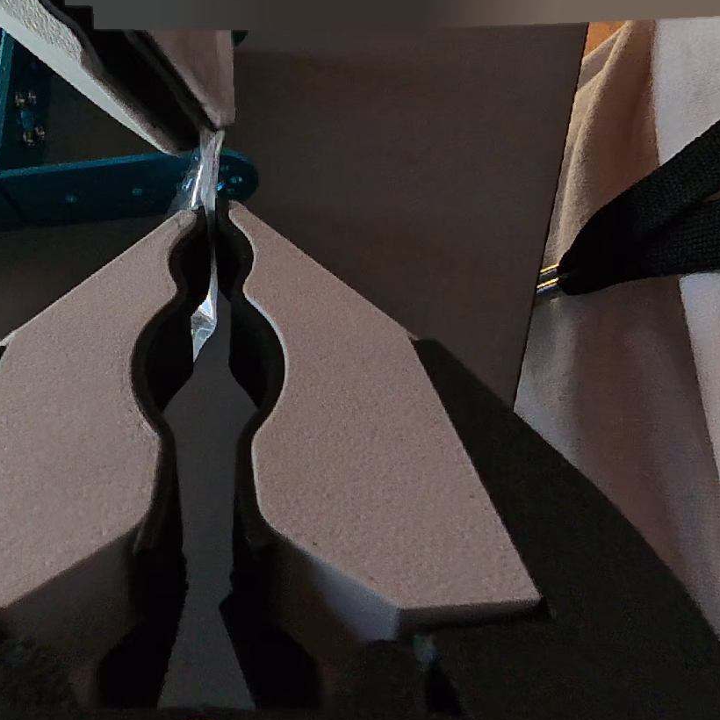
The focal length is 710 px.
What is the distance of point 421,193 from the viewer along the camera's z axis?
0.183 meters

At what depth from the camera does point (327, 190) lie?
0.183m

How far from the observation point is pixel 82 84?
119 millimetres

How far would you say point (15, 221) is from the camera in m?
0.174

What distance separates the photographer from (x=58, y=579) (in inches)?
2.57

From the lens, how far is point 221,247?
122 millimetres

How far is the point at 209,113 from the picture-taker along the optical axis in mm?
119

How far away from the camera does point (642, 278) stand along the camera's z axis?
193 millimetres

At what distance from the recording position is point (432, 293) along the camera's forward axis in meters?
0.175
